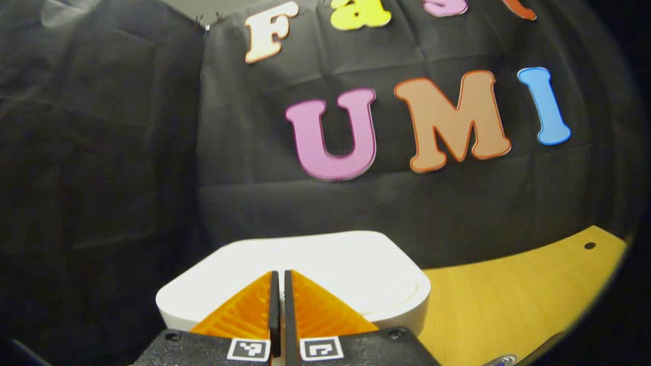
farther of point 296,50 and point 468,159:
Point 296,50.
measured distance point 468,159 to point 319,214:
0.518m.
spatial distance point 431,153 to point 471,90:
0.264m.
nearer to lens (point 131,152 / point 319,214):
Point 131,152.
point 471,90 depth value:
0.596m.
